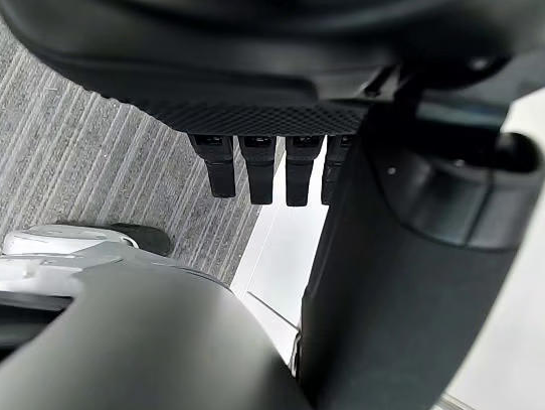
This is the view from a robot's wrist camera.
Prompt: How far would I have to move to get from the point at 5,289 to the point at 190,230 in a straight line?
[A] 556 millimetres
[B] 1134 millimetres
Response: A

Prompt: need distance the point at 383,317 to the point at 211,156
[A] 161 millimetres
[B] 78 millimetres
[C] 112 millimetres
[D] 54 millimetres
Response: C

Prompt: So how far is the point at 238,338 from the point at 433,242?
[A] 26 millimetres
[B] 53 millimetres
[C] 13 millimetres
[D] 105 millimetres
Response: B

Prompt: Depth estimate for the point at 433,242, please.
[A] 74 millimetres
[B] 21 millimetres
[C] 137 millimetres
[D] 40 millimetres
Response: D

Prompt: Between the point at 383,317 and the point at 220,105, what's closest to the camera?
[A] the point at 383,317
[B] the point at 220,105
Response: A

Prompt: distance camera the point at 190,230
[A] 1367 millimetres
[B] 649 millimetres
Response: B

